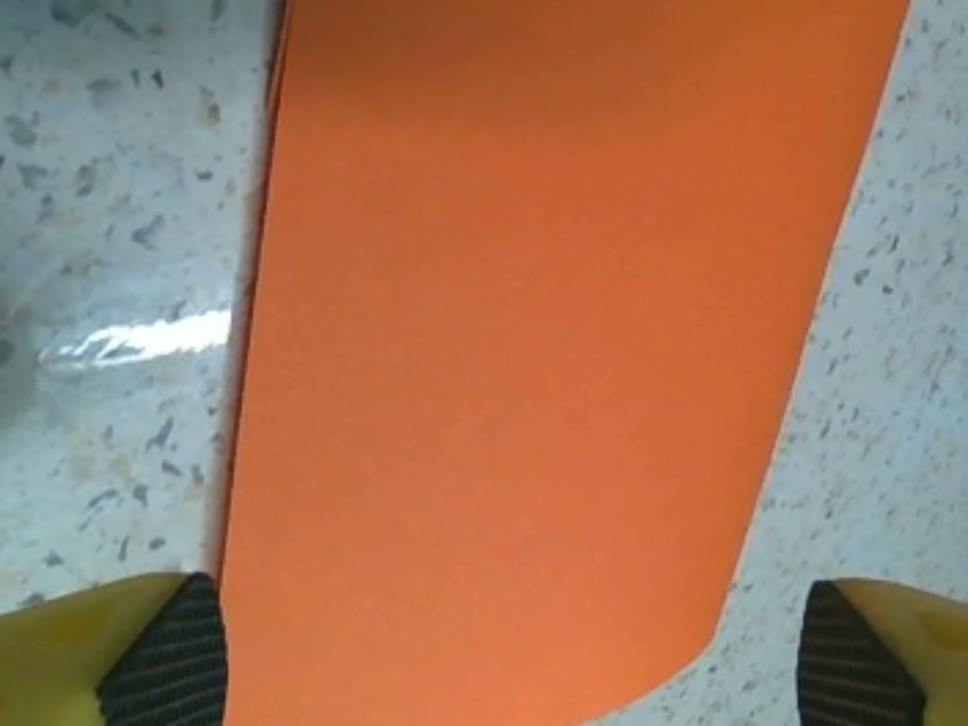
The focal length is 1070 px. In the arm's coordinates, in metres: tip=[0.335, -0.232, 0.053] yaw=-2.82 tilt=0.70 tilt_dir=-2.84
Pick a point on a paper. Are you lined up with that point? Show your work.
Paper: at (578, 127)
Going straight down, the gripper lands at: (275, 406)
Offset right in the picture ≈ 0.044 m
Offset up in the picture ≈ 0.023 m
Picture right, in the arm's axes = (cos(yaw), sin(yaw)) = (cos(-2.82), sin(-2.82)) = (-0.949, -0.316)
Picture up, in the arm's axes = (-sin(yaw), cos(yaw)) = (0.316, -0.949)
Move = offset right × picture right + offset up × picture up = 0.044 × (-0.949, -0.316) + 0.023 × (0.316, -0.949) = (-0.034, -0.036) m
Goal = tip + move = (0.335, -0.232) + (-0.034, -0.036) = (0.301, -0.268) m
Length of the move = √((-0.034)² + (-0.036)²) = 0.050 m
Lined up (within 0.02 m)? 0.050 ≥ 0.02, so no
